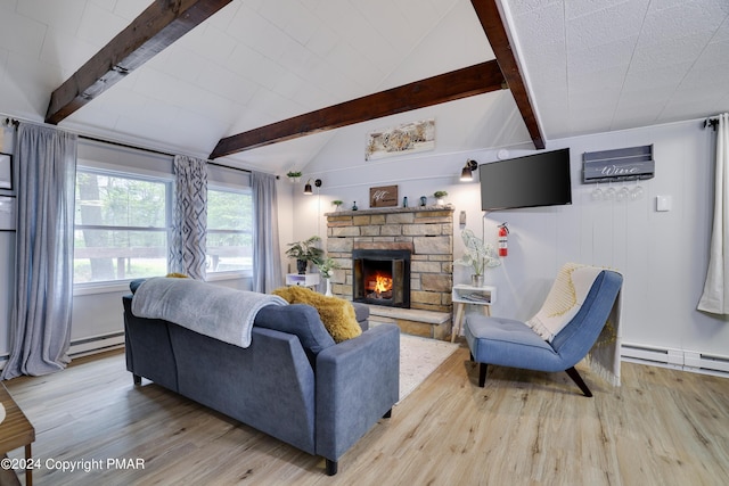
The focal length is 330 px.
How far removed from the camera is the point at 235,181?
479cm

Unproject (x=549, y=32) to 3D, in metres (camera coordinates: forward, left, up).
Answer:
(1.67, -0.93, 1.06)

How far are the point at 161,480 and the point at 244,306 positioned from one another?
0.87m

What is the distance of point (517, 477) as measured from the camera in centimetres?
160

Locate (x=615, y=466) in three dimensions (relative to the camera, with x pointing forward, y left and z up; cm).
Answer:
(167, -127, -113)

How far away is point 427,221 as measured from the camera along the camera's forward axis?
4.19 m

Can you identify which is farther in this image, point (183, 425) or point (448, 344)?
point (448, 344)

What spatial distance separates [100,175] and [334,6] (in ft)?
9.73

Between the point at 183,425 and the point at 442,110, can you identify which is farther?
the point at 442,110

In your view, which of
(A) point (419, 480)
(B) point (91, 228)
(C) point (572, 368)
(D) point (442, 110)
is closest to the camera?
(A) point (419, 480)

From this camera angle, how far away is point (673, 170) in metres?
2.96

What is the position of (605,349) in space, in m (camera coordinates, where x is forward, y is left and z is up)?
(2.54, -1.85, -0.82)

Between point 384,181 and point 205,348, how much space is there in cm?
325

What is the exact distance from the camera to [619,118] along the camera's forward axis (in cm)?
286

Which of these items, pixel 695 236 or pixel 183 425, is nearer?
pixel 183 425

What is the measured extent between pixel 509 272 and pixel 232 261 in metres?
3.72

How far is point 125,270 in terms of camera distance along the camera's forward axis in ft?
12.1

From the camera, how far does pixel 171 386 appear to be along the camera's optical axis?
2258 millimetres

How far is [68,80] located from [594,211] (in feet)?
15.9

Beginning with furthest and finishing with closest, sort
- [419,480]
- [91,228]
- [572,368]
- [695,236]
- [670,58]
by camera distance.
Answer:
[91,228], [695,236], [572,368], [670,58], [419,480]

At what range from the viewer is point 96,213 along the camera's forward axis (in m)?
3.45

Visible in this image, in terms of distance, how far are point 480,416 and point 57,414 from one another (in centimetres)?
276

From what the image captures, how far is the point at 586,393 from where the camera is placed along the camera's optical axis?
2.42m
